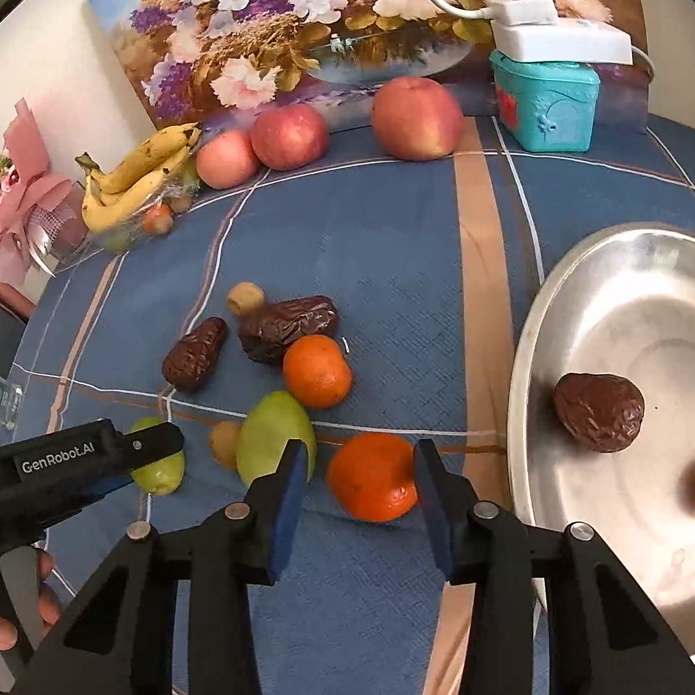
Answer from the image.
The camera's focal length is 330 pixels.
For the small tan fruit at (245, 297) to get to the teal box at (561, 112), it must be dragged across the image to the right.
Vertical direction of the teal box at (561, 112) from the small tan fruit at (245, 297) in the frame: up
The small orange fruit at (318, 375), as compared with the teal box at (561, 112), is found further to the left in the image.
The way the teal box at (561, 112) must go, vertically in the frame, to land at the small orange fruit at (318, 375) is down.
